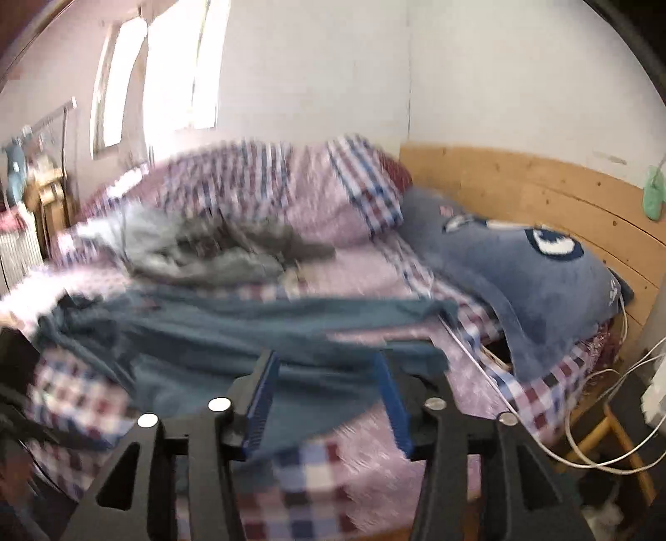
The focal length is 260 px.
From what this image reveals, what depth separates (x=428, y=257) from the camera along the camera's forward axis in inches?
27.00

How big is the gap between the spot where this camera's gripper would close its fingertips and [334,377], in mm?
172

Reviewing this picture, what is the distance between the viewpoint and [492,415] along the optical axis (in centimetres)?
25.0

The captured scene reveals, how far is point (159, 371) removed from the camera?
0.835 feet

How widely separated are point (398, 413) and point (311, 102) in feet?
5.126

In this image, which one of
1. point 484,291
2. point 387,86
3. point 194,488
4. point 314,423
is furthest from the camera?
point 387,86

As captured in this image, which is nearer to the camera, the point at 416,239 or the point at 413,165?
the point at 416,239

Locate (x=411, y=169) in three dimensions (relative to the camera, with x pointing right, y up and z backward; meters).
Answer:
(0.454, 0.666, -1.263)

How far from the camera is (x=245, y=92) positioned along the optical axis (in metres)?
1.078

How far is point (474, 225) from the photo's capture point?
0.580m

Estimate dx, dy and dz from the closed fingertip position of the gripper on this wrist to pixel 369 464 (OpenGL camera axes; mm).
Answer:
(40, -140, -85)

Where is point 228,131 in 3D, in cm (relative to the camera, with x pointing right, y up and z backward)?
(-56.7, 89.4, -117.2)

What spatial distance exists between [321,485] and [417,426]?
19.2cm

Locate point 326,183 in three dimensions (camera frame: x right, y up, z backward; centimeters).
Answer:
(-1.0, 36.9, -84.6)

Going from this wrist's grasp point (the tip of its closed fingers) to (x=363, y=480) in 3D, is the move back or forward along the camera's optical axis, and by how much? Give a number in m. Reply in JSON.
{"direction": "forward", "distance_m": 0.071}

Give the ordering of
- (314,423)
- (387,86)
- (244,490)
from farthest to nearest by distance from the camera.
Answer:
(387,86)
(314,423)
(244,490)

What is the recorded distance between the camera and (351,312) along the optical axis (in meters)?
0.441

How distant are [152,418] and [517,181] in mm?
953

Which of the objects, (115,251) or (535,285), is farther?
(115,251)

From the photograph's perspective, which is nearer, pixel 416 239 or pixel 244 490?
pixel 244 490

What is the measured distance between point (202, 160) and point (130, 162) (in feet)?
1.996

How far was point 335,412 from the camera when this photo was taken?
262 millimetres

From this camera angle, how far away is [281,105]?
1.159m

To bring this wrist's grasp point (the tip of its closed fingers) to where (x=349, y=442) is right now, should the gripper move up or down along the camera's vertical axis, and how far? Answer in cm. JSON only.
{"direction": "down", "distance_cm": 12.3}

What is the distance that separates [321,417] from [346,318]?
0.629ft

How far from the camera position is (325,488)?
0.190m

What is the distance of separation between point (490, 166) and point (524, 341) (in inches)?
28.76
